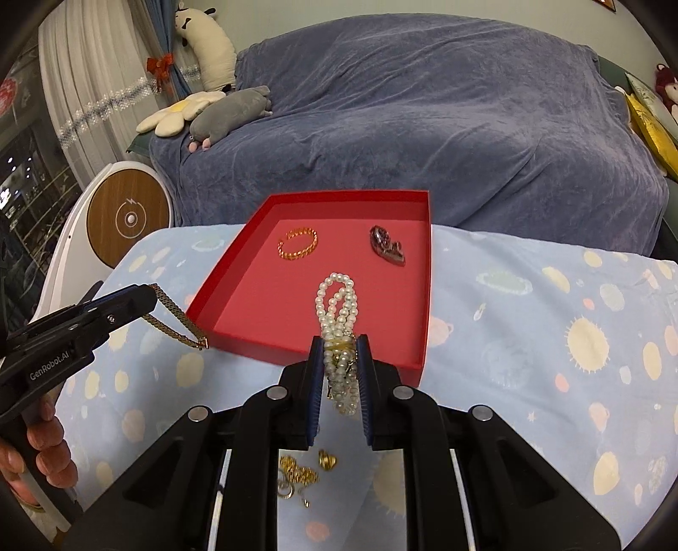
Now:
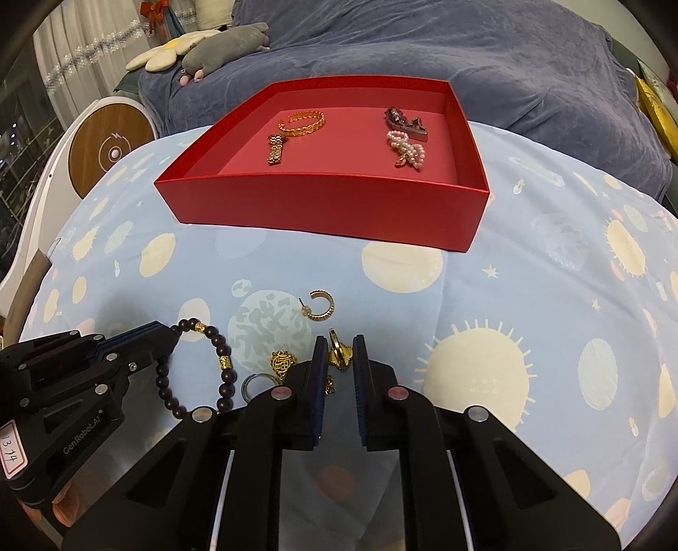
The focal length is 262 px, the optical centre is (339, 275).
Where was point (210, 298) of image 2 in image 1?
hidden
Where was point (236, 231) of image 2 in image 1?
[250, 363]
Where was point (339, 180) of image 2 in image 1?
hidden
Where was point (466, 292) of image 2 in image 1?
hidden
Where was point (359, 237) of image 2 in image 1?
hidden
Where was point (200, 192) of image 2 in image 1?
[219, 338]
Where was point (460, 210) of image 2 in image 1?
[403, 373]
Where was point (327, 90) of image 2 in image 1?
[319, 204]
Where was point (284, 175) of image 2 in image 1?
[279, 347]
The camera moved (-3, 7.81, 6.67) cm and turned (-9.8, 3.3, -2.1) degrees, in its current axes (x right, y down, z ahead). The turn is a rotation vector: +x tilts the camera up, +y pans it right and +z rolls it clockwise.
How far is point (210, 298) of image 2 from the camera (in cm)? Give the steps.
Match in image 1: hidden, so can't triangulate
Estimated depth ≈ 15.7 cm
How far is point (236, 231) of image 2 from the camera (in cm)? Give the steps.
Match in image 1: (250, 363)
Lens distortion: too large to triangulate
Estimated depth ≈ 18.8 cm
